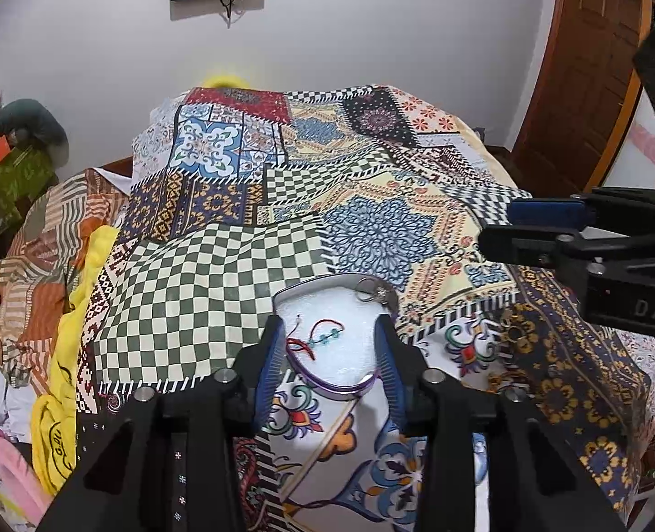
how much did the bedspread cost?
can't tell from the photo

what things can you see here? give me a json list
["patterned bedspread", "heart-shaped container", "red bracelet", "yellow cloth", "striped cloth", "wooden door", "black gripper", "wall"]

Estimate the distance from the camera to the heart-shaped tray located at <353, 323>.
Somewhere near 8.5 inches.

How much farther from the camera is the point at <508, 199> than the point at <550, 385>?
It's 7.7 inches farther away.

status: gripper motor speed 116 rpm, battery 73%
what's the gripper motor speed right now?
the gripper motor speed is 116 rpm.

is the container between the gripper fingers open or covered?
open

